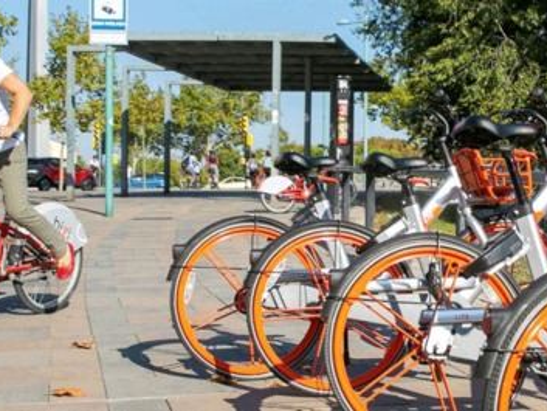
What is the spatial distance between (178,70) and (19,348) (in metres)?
22.2

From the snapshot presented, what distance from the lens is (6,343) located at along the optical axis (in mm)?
5945

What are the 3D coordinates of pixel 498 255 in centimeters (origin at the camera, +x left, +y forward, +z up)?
(-74, 373, -16)

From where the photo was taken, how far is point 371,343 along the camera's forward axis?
4.29 metres

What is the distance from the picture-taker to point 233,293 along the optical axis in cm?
533

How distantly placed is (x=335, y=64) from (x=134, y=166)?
1928 inches

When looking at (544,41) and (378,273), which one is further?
(544,41)

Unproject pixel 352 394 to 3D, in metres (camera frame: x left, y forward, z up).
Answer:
(-0.26, 3.70, -0.61)

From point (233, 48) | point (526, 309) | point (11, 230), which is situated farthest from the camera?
point (233, 48)

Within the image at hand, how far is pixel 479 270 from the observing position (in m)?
3.65

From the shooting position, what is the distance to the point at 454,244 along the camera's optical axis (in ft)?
12.9

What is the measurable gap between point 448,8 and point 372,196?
9.97 meters

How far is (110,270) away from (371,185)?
224 cm

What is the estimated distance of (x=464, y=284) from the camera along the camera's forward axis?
3958 millimetres

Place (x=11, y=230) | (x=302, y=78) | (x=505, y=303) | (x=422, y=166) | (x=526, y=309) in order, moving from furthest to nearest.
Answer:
(x=302, y=78) > (x=11, y=230) > (x=422, y=166) > (x=505, y=303) > (x=526, y=309)

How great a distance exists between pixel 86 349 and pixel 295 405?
1.69 metres

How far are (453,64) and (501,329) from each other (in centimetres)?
1609

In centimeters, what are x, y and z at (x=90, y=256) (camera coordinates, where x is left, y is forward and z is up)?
(169, 1083, -47)

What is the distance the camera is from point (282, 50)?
2453cm

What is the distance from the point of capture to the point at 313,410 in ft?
14.1

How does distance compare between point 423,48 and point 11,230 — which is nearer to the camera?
point 11,230

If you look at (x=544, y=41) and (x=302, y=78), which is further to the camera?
(x=302, y=78)

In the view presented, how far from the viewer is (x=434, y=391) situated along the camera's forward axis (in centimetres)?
450
